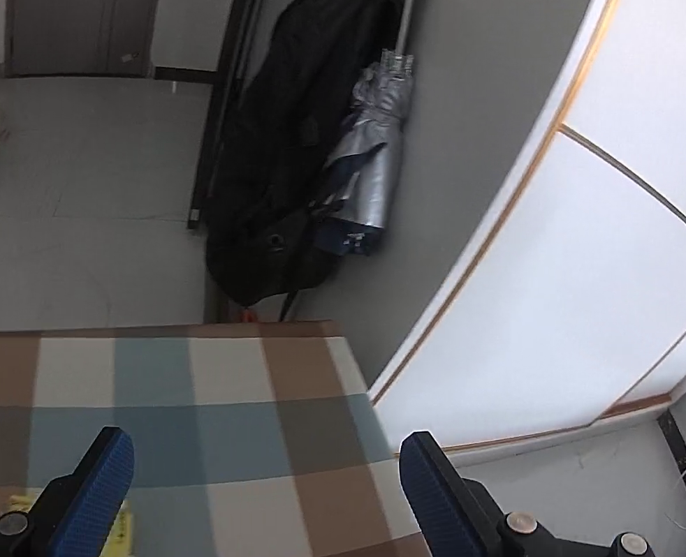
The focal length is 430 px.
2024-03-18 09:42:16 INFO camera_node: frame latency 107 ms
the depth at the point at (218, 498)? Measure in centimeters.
25.3 centimeters

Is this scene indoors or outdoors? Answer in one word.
Indoors

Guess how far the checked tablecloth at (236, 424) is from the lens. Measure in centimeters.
30.0 centimeters

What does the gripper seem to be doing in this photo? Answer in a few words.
Reaching over a table, holding nothing

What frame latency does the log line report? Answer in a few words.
107 ms

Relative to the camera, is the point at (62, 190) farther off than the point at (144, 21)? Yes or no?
no

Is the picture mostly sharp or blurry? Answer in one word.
Blurry

